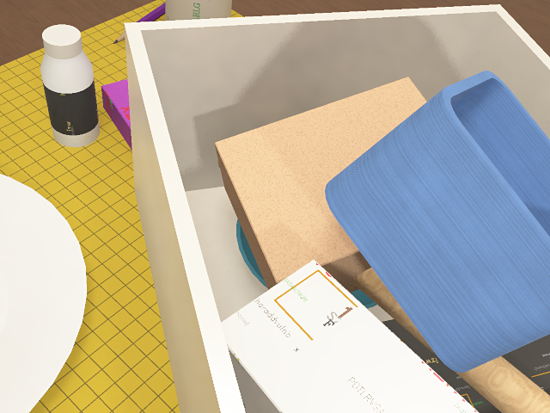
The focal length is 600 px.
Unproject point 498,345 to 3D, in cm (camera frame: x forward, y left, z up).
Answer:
(27.2, -10.2, -6.3)

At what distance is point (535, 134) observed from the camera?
1.112 feet

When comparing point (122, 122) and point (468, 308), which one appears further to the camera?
point (122, 122)

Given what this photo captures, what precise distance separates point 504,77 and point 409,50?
7.9 cm

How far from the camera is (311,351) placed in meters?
0.281

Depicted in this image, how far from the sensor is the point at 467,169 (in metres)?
0.254

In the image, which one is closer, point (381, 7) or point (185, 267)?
point (185, 267)

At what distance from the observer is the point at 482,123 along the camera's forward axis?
0.352 metres

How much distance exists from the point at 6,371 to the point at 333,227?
0.238 m

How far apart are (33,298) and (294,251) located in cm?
20.8

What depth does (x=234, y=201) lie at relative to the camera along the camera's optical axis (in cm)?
42.0

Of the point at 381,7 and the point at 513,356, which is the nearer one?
the point at 513,356

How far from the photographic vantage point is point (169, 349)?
0.416 m

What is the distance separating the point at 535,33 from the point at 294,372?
2099mm

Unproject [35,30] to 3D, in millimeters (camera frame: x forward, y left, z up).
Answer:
(1691, 676, 496)

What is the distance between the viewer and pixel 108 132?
0.573m

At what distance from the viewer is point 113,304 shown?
45.4cm

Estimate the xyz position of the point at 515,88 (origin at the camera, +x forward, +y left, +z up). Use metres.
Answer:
(0.471, -0.189, 0.093)

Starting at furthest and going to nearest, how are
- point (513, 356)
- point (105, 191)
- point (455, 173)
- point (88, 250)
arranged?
1. point (105, 191)
2. point (88, 250)
3. point (513, 356)
4. point (455, 173)

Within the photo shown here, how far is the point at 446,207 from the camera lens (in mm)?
264

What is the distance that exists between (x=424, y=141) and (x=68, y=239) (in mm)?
305

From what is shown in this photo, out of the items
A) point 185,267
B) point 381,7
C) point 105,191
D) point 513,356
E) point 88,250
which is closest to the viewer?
point 185,267

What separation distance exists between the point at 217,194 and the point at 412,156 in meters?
0.293
